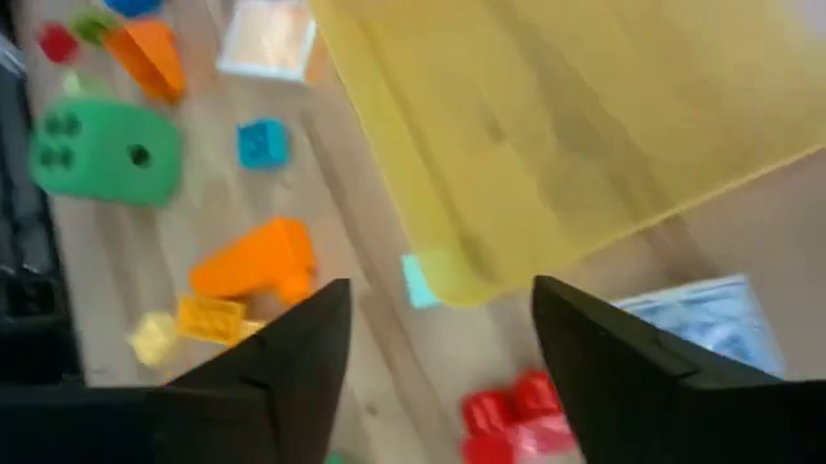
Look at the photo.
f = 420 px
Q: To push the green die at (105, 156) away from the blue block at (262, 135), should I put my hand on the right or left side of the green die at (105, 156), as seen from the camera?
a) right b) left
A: a)
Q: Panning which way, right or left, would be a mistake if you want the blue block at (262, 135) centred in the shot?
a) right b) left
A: a)
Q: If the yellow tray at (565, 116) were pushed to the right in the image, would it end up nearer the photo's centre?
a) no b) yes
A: a)
